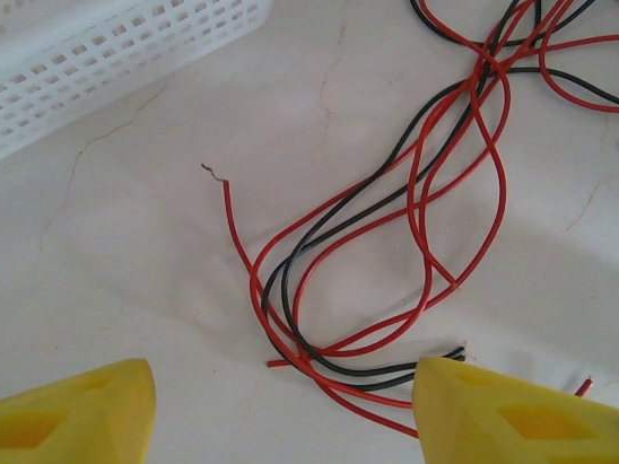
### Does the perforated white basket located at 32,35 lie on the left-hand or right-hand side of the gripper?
Left.

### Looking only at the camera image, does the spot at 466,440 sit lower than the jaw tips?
Yes.

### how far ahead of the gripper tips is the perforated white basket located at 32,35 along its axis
121 millimetres.

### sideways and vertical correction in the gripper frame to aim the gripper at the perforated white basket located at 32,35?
100 millimetres left, 61 millimetres up.

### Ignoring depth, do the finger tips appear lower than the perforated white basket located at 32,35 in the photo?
Yes.

